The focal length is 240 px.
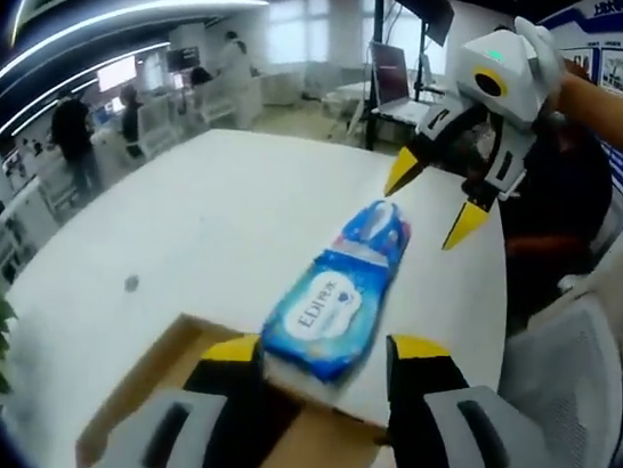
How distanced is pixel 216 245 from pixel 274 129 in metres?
3.126

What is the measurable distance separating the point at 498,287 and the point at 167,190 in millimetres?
821

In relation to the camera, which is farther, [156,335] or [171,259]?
[171,259]

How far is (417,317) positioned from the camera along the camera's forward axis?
29.8 cm

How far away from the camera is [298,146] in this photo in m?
0.754

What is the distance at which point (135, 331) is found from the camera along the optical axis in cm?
28.5

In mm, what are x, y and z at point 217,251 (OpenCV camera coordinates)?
(-171, 32, 414)

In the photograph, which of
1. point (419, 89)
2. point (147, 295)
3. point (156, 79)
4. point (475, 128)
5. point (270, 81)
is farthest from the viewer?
point (270, 81)

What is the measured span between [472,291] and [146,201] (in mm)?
795

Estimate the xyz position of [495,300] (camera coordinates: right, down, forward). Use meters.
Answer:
(0.296, 0.110, 0.296)

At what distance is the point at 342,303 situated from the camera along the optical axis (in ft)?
0.947

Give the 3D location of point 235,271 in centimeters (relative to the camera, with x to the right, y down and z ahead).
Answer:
(-12.4, 6.0, 37.9)

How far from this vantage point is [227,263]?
0.392 m

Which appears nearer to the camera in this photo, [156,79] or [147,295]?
[147,295]

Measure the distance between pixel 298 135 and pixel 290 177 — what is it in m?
2.570

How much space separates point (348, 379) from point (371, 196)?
383mm

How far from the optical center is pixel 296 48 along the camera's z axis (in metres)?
3.762

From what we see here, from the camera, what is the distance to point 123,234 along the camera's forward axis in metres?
0.465

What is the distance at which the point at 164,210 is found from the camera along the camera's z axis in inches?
20.66

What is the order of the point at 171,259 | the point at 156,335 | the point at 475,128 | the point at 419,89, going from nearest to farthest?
1. the point at 475,128
2. the point at 156,335
3. the point at 171,259
4. the point at 419,89

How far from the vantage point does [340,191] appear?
538mm

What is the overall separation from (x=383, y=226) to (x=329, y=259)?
0.326 feet

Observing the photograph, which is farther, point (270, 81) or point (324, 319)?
point (270, 81)
